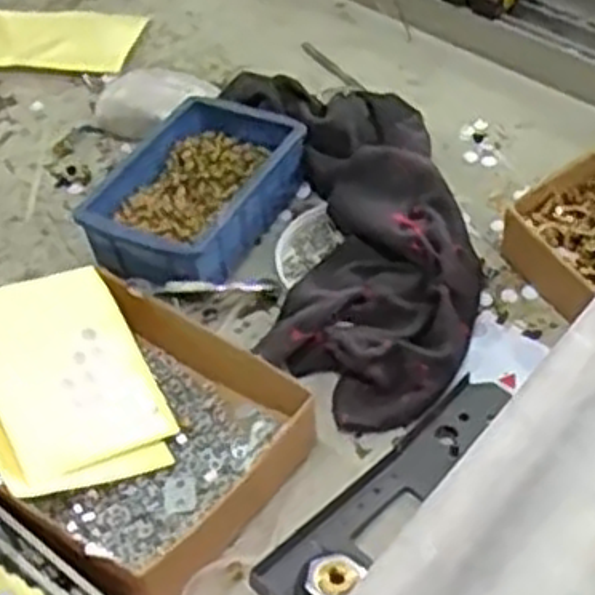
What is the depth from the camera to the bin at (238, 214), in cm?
66.1
